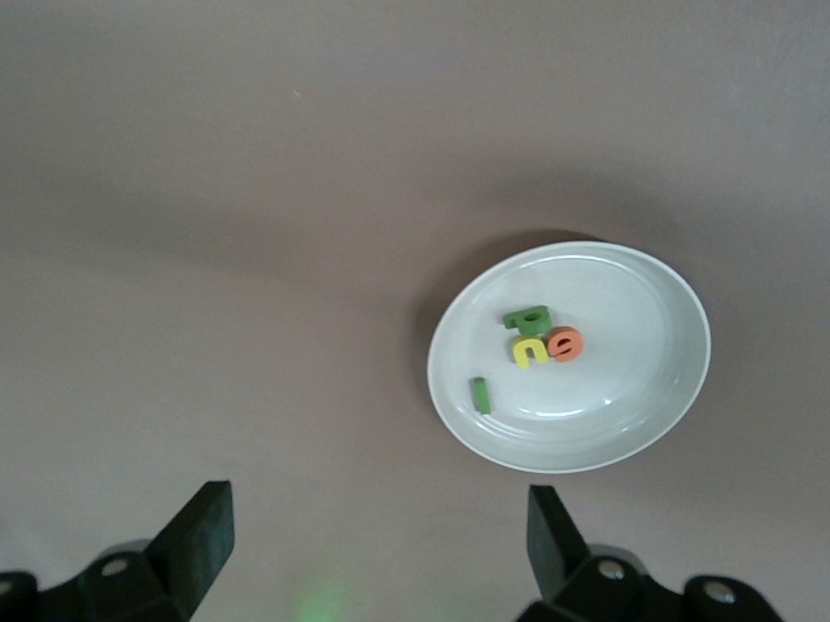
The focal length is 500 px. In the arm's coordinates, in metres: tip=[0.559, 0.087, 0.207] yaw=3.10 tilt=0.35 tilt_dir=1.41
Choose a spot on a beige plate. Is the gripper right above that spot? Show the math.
Beige plate: at (649, 428)
Where the gripper would land: (412, 263)
Error right in the image ≈ 0.181 m
Error up in the image ≈ -0.128 m
Image right, in the arm's axes = (cos(yaw), sin(yaw)) = (cos(3.10), sin(3.10)) = (-0.999, 0.042)
Image up, in the arm's axes = (-sin(yaw), cos(yaw)) = (-0.042, -0.999)
Move = error right * image right + error up * image up = 0.181 * (-0.999, 0.042) + (-0.128) * (-0.042, -0.999) = (-0.175, 0.135) m
Goal = tip + move = (0.559, 0.087) + (-0.175, 0.135) = (0.384, 0.222) m
Distance to move = sqrt((-0.175)^2 + 0.135^2) = 0.221 m
Lined up (within 0.02 m)? 0.221 >= 0.02, so no
